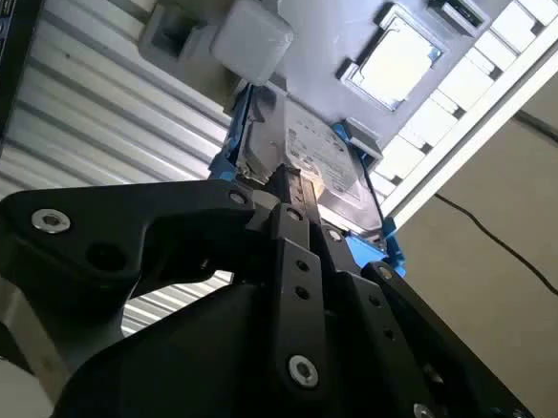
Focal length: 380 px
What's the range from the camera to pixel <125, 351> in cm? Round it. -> around 6 centimetres
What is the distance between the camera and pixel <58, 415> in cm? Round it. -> around 5 centimetres
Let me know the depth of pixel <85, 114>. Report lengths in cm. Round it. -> around 32 centimetres
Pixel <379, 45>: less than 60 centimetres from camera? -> yep
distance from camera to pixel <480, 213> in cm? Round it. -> around 142 centimetres
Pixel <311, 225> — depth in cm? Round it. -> around 13 centimetres
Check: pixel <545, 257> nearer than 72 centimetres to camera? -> nope
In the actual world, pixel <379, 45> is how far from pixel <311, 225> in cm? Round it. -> around 21 centimetres
